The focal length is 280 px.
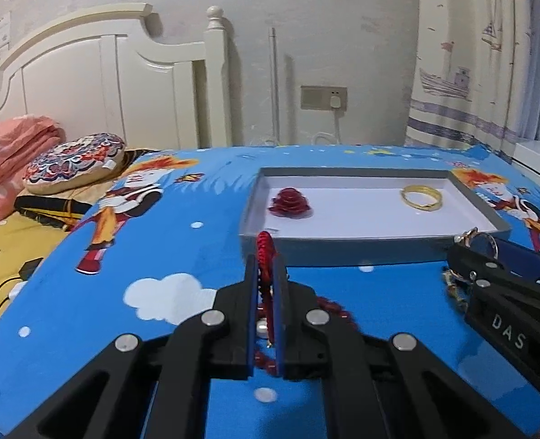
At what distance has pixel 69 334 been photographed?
0.564ft

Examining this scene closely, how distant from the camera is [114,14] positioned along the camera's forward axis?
0.718 m

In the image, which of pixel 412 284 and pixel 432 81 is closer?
pixel 412 284

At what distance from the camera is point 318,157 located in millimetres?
507

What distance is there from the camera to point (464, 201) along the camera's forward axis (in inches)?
12.48

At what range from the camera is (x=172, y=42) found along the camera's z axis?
0.851 meters

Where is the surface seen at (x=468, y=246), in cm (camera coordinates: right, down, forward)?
(13.6, 2.1, 15.7)

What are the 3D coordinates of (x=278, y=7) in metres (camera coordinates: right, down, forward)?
(0.032, -0.748, 0.785)

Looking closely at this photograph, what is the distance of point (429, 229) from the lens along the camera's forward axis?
0.940ft

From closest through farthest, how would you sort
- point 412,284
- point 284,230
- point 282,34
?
1. point 412,284
2. point 284,230
3. point 282,34

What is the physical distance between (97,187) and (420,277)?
2.484ft

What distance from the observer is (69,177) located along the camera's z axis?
0.613 metres

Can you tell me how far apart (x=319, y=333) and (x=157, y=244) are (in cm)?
25.5

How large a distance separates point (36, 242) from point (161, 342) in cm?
75.4

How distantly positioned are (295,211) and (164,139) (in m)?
0.868

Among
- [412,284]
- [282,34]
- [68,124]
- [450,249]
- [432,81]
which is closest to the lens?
[450,249]

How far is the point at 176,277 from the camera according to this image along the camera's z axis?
0.795 feet

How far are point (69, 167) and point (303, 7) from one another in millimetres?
931

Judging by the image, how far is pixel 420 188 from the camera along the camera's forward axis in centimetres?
36.1

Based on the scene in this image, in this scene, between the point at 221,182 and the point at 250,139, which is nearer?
the point at 221,182

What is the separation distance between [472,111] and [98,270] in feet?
3.038

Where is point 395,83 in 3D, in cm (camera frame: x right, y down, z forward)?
(49.0, -51.3, 90.9)
